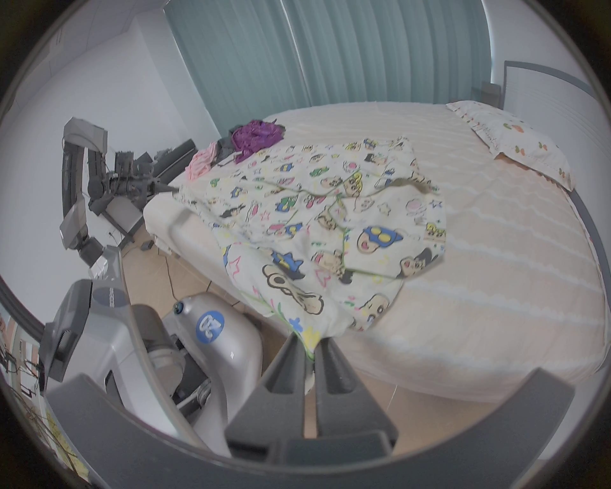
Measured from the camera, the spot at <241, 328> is 389 mm away.
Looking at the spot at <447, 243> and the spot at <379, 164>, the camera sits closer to the spot at <447, 243>.
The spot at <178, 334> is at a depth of 395 mm.
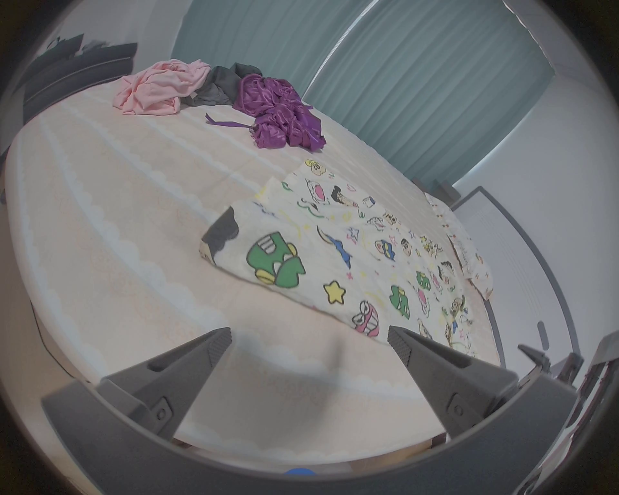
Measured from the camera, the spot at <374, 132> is 1209 mm away.
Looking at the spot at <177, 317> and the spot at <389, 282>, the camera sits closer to the spot at <177, 317>.
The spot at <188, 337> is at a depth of 88 mm.
